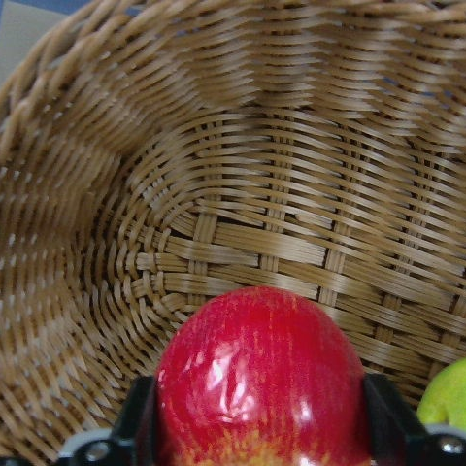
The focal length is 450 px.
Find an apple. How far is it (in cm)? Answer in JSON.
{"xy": [258, 374], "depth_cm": 13.2}
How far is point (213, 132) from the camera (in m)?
0.20
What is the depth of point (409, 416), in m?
0.12
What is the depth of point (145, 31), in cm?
15.1
